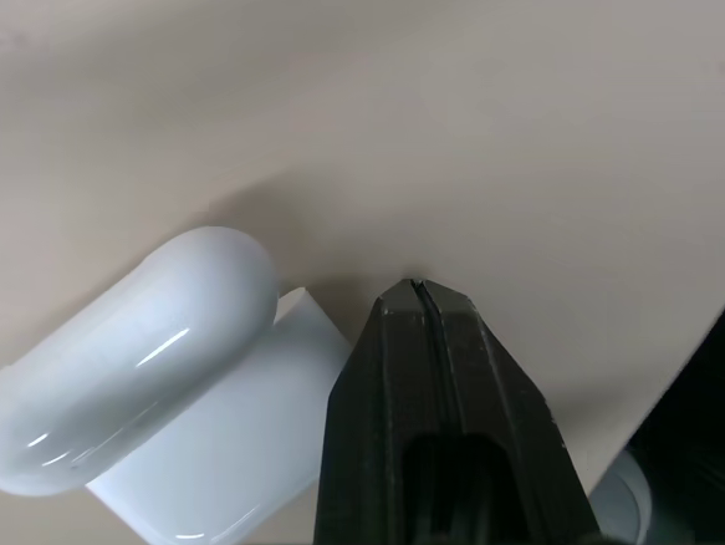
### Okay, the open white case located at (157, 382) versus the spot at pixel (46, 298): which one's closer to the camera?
The open white case located at (157, 382) sits closer.

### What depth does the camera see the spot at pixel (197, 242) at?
I'd estimate 74 millimeters.

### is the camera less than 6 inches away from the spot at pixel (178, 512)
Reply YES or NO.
YES

